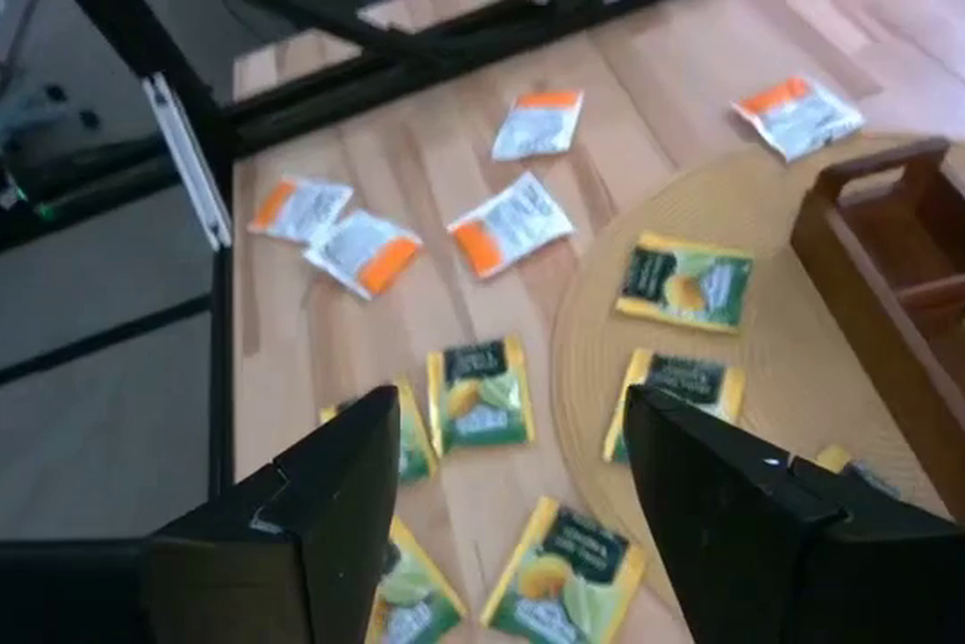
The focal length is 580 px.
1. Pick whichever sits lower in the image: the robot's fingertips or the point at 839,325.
the robot's fingertips
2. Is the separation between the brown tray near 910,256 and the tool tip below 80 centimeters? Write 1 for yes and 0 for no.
1
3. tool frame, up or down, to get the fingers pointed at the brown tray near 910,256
down
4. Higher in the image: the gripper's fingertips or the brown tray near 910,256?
the brown tray near 910,256
